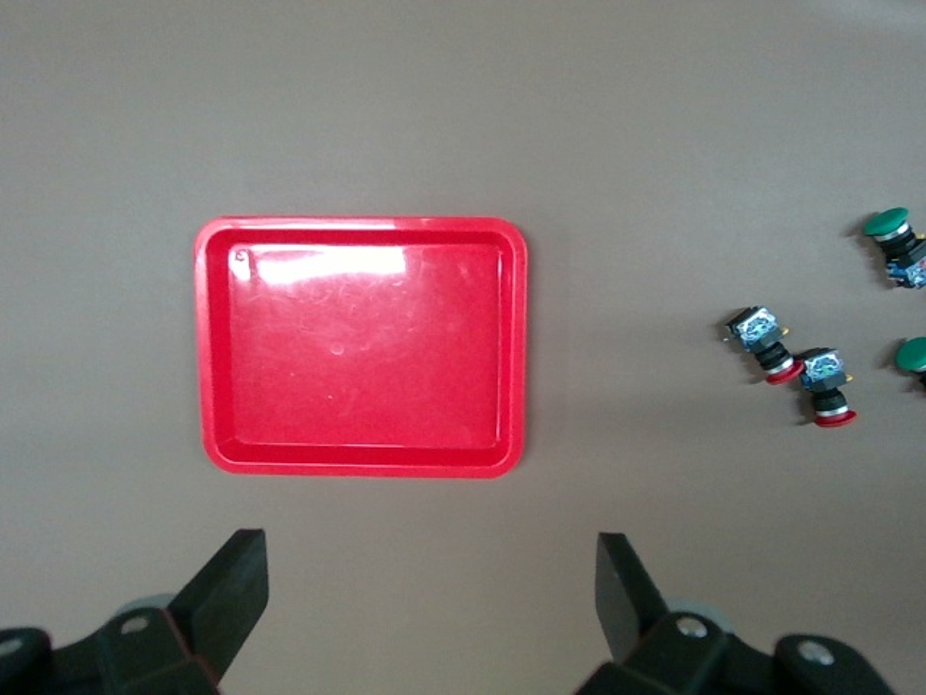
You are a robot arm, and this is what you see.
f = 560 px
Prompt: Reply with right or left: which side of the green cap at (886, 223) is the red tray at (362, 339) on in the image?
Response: left

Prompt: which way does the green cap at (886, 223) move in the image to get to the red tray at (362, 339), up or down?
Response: down

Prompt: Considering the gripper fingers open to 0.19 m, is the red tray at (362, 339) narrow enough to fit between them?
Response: No.

